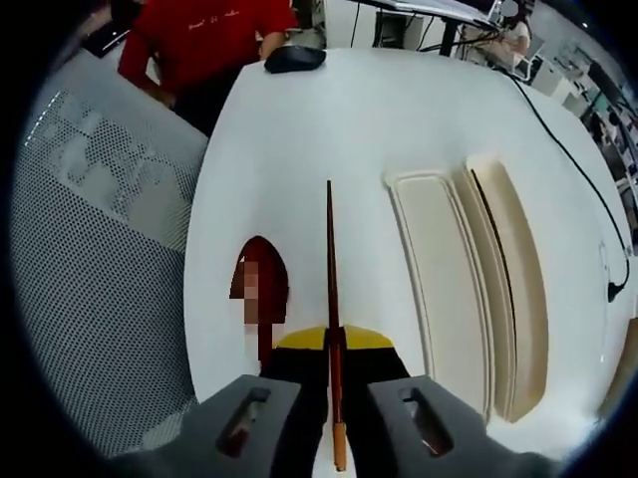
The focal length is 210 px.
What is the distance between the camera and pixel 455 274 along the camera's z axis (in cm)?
13.5

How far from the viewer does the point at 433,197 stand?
0.519 feet

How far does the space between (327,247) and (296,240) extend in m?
0.024

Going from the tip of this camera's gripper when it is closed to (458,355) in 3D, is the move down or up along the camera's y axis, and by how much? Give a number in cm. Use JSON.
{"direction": "down", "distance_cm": 3.3}

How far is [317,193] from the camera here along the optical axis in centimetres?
16.7

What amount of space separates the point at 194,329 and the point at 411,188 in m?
0.214

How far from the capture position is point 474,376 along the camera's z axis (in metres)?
0.105

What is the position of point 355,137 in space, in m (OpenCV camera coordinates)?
(0.025, -0.092, 0.187)

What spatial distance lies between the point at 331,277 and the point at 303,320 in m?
0.036

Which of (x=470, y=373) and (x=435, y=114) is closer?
(x=470, y=373)

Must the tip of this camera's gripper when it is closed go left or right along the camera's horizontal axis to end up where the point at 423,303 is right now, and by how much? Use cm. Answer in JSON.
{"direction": "right", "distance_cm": 5.4}

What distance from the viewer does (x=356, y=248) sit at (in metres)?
0.149

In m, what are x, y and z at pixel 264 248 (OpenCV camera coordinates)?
(-0.044, 0.010, 0.137)

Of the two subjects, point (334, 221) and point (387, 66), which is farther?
point (387, 66)

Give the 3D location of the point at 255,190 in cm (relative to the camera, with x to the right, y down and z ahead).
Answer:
(-6.4, -3.8, 17.4)

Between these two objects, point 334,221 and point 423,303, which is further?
point 334,221

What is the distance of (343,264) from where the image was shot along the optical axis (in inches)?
5.75

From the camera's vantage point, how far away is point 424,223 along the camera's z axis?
15.1 cm

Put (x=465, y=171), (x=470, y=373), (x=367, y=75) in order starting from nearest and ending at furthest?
(x=470, y=373) < (x=465, y=171) < (x=367, y=75)

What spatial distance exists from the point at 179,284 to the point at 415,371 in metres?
0.217

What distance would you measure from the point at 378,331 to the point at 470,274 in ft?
0.271

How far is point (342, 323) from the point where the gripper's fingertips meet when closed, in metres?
0.007

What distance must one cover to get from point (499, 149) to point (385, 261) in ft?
0.677

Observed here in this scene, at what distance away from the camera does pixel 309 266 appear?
147 millimetres

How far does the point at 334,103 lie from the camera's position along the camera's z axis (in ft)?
0.689

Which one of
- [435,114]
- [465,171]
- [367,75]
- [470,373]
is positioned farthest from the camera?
[367,75]

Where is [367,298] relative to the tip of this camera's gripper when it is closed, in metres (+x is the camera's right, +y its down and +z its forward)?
(0.014, -0.012, 0.009)
